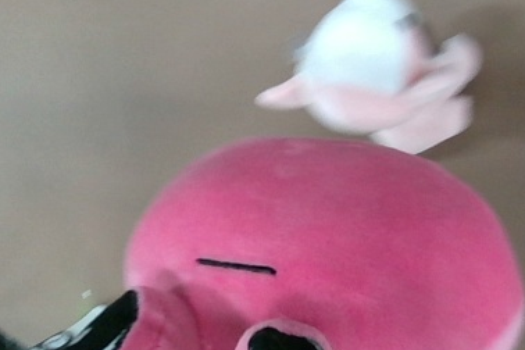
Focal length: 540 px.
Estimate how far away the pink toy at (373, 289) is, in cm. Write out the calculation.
Real size ≈ 14.4 cm
Endpoints: (103, 313), (519, 277)
Size in the image = sqrt((519 - 103)^2 + (313 - 277)^2) = 418 px
Depth = focal length * real size / size in the image = 540 * 14.4 / 418 = 18.6 cm
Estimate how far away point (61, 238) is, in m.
1.062
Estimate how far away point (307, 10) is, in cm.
59.3
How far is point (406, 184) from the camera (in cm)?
20.0
